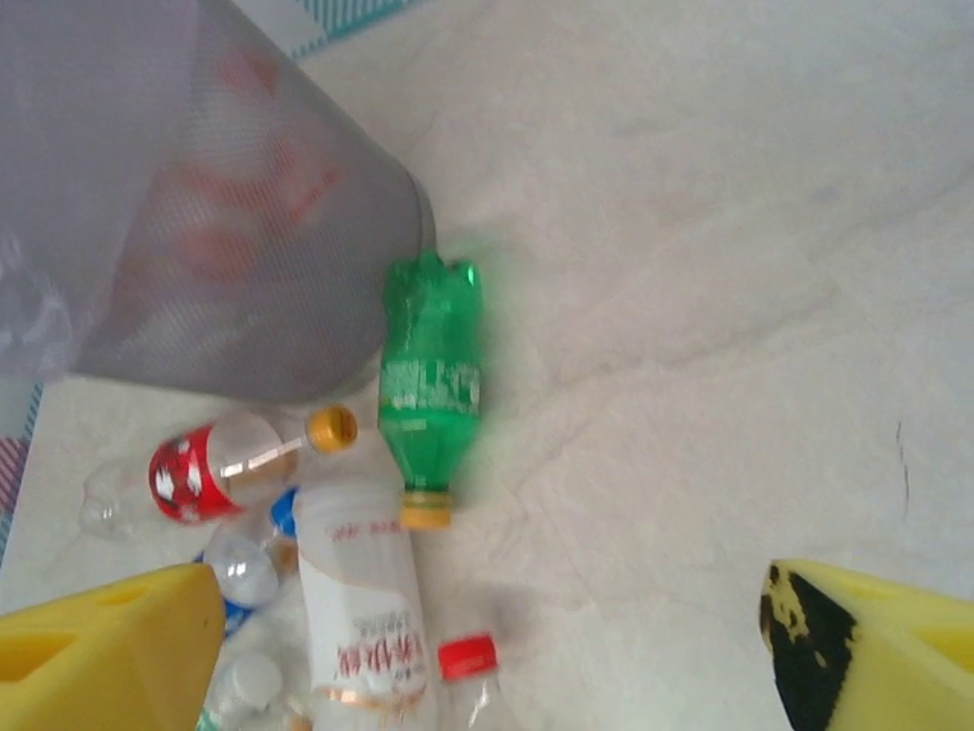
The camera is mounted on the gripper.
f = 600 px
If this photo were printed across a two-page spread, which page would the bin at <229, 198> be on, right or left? Left
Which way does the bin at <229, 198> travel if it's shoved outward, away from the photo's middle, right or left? Left
